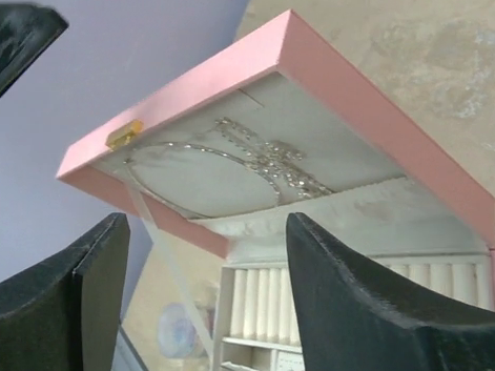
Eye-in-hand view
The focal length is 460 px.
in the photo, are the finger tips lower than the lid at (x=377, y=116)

yes

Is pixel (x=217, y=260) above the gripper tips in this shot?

no

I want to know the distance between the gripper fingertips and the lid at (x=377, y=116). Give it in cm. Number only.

9.4

